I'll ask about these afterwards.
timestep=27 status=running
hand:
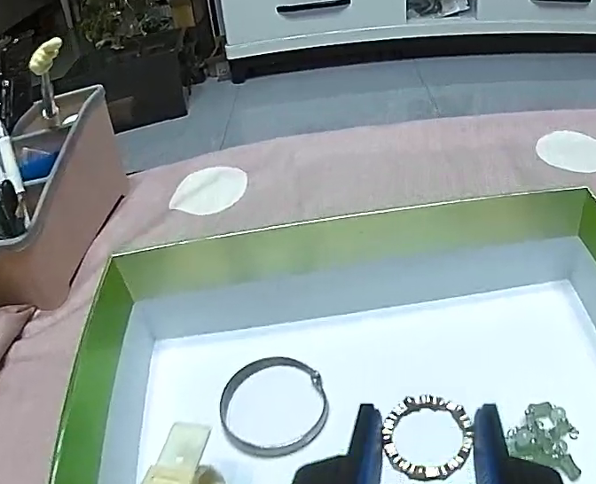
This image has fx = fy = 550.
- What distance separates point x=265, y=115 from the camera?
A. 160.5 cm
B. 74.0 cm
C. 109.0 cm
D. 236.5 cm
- A
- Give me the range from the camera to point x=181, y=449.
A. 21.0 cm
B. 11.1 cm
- A
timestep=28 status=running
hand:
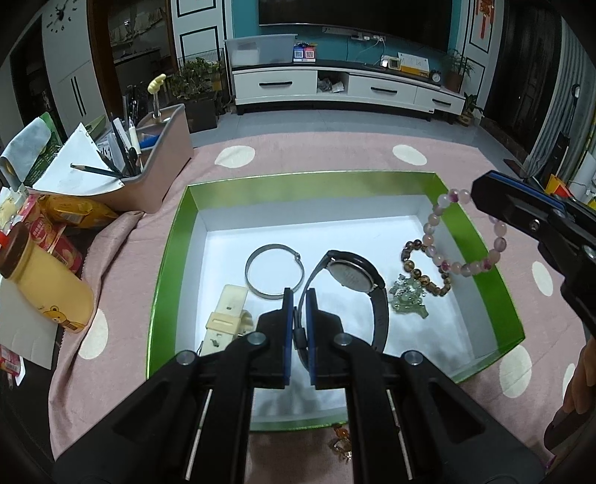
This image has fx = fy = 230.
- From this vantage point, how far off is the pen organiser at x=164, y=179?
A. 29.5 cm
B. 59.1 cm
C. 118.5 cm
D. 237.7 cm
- A
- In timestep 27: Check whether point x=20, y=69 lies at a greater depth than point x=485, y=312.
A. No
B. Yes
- B
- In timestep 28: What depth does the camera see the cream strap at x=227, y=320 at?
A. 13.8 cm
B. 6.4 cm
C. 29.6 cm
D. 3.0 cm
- A
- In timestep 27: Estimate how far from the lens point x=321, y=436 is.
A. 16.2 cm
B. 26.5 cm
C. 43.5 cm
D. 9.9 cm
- B
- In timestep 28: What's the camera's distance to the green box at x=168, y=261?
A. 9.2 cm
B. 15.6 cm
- B
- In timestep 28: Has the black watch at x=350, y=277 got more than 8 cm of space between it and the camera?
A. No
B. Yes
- B
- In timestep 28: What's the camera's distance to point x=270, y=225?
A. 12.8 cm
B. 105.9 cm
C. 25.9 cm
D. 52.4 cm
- C
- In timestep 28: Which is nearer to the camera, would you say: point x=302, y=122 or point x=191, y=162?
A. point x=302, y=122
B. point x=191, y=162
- B
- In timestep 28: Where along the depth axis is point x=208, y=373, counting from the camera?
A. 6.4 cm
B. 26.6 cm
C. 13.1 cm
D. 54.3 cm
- A
